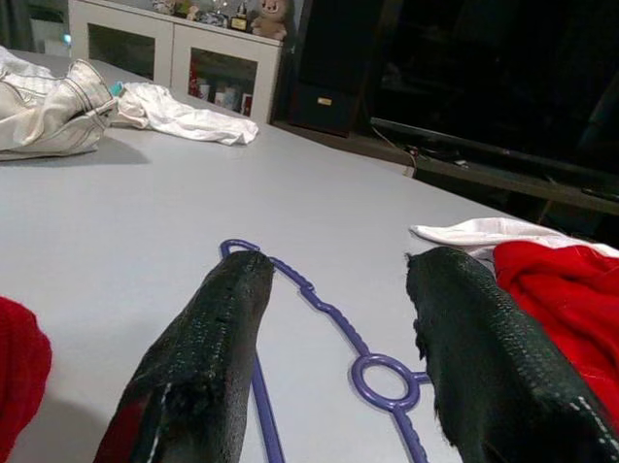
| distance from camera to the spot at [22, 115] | 417 mm |
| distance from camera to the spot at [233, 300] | 74 mm |
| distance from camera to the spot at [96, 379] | 211 mm |
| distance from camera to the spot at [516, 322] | 66 mm |
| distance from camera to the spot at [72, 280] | 275 mm |
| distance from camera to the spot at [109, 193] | 417 mm |
